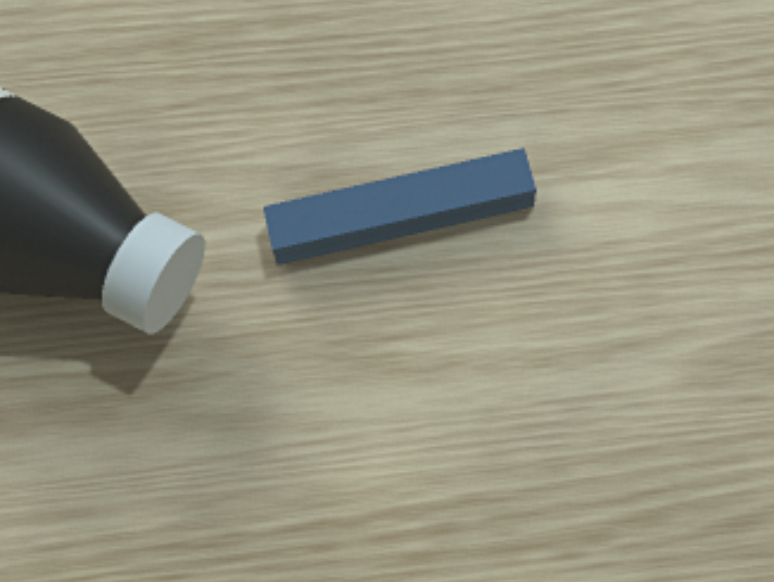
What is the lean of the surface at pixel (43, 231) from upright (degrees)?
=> About 58°
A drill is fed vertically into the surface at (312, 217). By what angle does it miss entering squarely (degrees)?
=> About 0°
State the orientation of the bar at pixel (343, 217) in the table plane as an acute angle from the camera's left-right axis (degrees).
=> About 13°
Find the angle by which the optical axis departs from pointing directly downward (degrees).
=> About 19°
